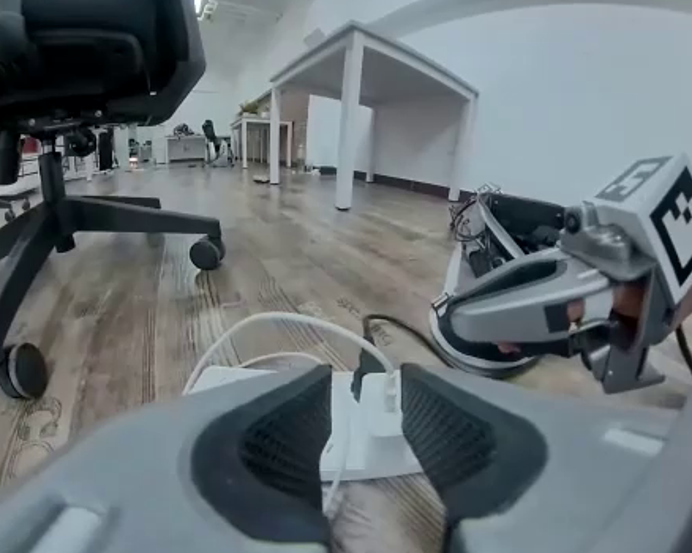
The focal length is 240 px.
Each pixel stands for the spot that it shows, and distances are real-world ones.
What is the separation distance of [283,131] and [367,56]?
3.23 metres

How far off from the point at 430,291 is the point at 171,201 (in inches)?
48.93

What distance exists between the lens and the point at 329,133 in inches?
95.90

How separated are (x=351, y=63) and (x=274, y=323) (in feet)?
3.11

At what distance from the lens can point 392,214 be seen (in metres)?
0.96

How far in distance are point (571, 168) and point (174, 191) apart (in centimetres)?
229.6

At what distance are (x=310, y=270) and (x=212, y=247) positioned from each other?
0.637 ft

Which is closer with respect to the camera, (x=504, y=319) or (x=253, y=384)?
(x=253, y=384)

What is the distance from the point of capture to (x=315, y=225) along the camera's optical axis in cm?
76.2

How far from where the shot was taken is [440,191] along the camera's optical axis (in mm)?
1571

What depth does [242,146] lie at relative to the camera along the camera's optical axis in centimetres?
315.3

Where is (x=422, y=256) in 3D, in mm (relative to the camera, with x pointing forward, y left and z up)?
(569, -190, 48)

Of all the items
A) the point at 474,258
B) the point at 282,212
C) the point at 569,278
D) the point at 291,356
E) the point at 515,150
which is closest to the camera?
the point at 569,278

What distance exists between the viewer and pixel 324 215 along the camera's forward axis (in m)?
0.88

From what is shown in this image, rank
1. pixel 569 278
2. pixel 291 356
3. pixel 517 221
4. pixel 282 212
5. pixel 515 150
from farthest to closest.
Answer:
pixel 515 150 > pixel 282 212 > pixel 517 221 > pixel 291 356 > pixel 569 278

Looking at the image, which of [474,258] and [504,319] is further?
[474,258]

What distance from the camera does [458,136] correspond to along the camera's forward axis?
4.290 feet

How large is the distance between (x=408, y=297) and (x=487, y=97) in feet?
5.02

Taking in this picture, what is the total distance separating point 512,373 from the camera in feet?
0.81

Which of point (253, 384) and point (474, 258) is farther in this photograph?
point (474, 258)

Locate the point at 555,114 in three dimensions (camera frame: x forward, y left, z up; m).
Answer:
(0.814, -1.105, 0.846)

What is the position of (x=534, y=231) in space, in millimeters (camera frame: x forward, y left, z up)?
(440, -429, 95)

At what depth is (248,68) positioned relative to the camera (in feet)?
12.56
